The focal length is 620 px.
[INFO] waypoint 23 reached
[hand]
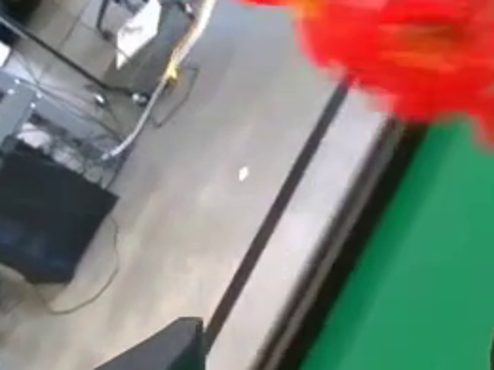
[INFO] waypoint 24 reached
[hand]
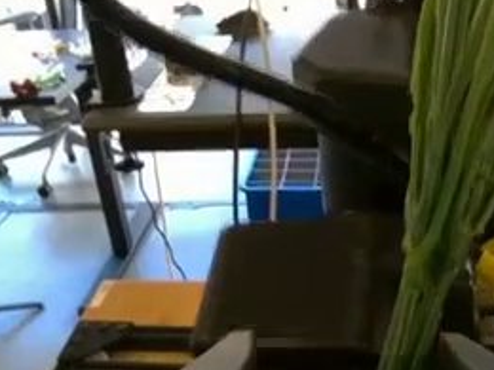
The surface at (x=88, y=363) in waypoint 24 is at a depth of 0.60m.
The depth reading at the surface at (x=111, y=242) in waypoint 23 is 2.58m.
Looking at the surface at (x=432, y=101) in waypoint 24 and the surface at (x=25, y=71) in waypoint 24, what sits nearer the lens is the surface at (x=432, y=101) in waypoint 24.
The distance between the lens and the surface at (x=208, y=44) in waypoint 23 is 2.87m.
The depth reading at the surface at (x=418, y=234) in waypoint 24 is 0.10m.
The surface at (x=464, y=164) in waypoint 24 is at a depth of 0.09m.
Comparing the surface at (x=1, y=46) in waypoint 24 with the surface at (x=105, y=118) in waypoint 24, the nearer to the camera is the surface at (x=105, y=118) in waypoint 24.
